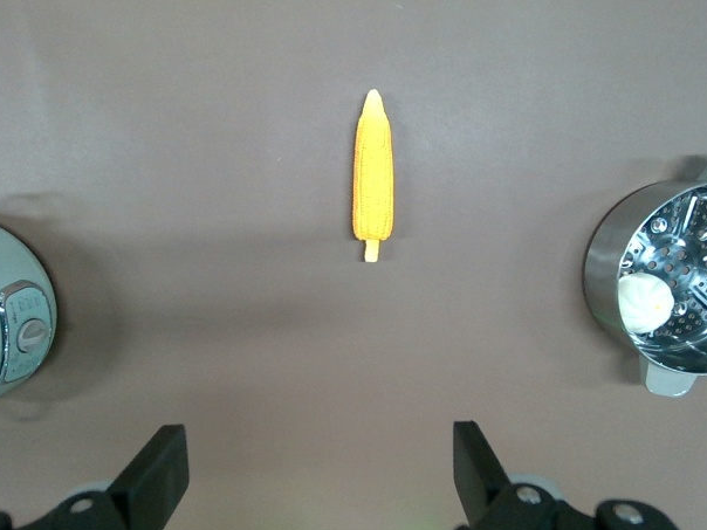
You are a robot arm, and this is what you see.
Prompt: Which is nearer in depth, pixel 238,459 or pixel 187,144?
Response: pixel 187,144

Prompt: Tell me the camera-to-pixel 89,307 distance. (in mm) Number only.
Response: 616

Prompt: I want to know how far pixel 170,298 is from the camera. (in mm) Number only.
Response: 613

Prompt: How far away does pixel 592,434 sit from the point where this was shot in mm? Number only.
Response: 652

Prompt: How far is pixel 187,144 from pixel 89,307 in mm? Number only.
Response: 264

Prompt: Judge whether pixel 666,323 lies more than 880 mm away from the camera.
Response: no

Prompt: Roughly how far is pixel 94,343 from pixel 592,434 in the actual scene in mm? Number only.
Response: 722

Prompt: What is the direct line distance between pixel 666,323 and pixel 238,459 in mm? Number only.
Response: 633

